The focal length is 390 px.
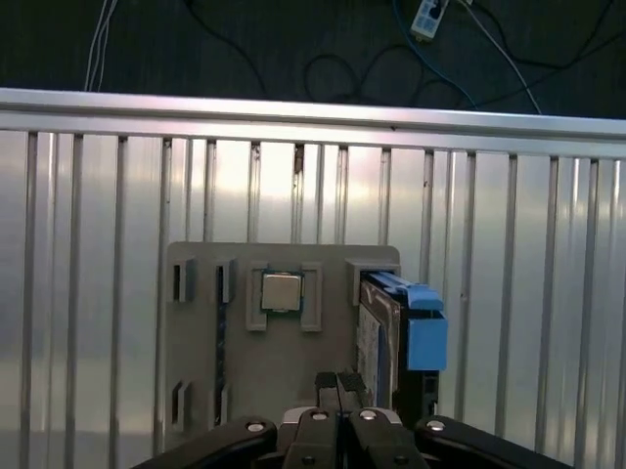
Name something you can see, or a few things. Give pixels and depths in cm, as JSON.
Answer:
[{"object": "small square silver chip", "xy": [281, 291], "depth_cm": 33.3}, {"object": "flat grey plastic fixture tray", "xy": [195, 322], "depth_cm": 34.4}]

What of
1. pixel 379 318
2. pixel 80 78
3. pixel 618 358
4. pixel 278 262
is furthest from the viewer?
pixel 80 78

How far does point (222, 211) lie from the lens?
13.87 inches

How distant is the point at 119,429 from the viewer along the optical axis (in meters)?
0.351

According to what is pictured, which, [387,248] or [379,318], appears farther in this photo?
[387,248]

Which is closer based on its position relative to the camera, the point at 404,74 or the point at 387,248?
the point at 387,248

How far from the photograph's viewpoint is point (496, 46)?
1.210 m

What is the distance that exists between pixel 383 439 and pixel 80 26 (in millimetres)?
1472

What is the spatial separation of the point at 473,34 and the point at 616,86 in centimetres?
49.4

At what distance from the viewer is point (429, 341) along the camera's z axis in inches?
7.76

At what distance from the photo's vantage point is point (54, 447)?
1.146ft

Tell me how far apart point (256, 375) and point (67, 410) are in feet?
0.583

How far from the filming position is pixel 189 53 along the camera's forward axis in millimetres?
1175

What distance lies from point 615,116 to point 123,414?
61.14 inches

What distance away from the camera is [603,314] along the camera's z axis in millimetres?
368

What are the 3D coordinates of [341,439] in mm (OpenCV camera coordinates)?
(9, 60, 115)

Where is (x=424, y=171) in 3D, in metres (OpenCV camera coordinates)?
(0.105, -0.064, 0.361)

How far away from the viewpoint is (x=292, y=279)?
1.094ft
